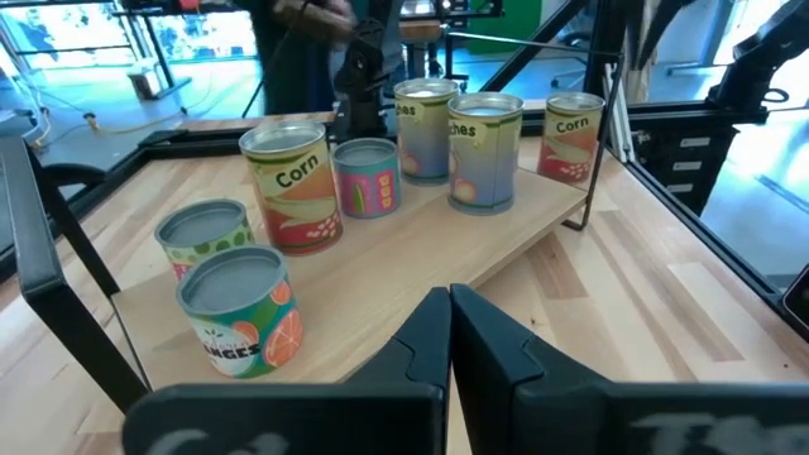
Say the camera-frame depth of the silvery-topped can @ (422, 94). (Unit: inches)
Depth: 15.7 in.
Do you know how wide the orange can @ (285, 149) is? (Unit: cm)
Maybe 6.1 cm.
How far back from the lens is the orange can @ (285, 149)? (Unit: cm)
The depth is 30.1 cm.
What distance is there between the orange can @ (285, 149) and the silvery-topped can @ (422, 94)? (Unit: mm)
About 161 mm.
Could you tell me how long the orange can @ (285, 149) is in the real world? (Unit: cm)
I'd guess 11.2 cm.
